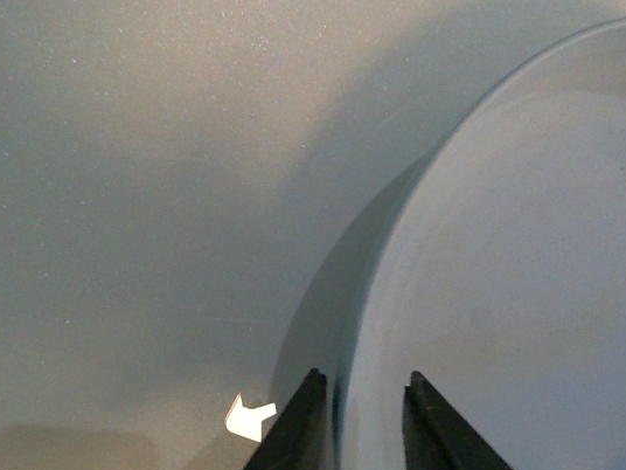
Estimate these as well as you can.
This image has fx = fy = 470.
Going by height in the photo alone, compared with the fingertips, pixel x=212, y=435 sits lower.
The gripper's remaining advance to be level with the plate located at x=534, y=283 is 1.7in.
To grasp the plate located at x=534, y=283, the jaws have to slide right.
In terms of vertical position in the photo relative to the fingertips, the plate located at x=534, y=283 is further up.
